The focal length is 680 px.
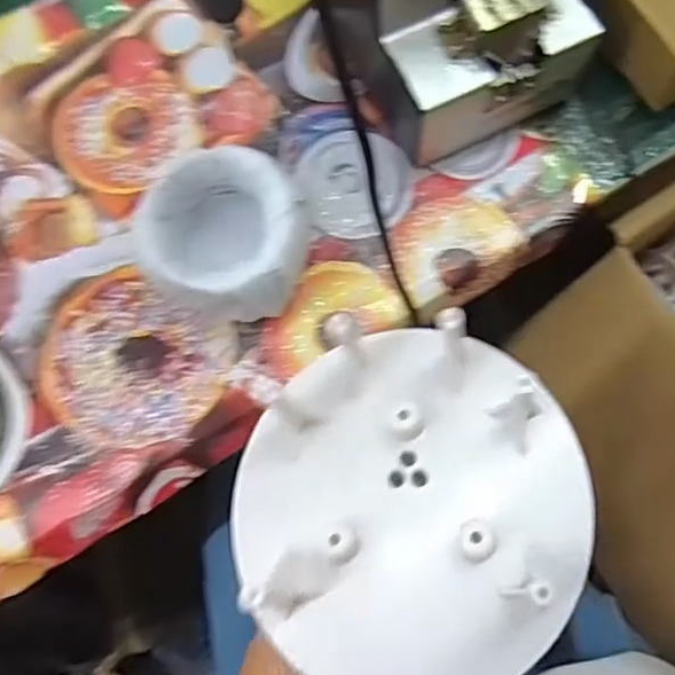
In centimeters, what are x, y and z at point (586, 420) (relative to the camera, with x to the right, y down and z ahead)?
(21.1, 6.7, 56.7)

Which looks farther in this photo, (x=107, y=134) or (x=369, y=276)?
(x=107, y=134)

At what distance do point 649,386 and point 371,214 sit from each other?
260mm

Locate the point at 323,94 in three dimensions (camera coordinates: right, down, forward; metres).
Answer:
(-0.009, -0.171, 0.459)

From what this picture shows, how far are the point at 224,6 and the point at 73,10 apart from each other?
10.9 cm

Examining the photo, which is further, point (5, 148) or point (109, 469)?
point (5, 148)

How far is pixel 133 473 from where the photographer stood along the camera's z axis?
16.20 inches

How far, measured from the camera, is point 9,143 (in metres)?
0.467

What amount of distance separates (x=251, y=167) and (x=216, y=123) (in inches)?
3.78

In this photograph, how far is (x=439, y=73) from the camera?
36.7 centimetres

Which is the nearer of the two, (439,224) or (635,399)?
(439,224)

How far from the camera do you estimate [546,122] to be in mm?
440

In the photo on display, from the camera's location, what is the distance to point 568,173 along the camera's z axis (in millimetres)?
429

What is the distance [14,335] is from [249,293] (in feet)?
0.523

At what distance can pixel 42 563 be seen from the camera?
420 mm

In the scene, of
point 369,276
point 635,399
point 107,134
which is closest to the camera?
point 369,276

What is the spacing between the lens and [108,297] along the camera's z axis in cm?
43.7

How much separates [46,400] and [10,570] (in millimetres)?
93

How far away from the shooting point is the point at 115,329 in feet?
1.418

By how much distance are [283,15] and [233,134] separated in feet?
0.337

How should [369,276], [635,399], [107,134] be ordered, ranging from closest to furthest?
[369,276] < [107,134] < [635,399]

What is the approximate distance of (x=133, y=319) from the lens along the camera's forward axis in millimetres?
435

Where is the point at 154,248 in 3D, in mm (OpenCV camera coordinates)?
(-99, -52, 381)
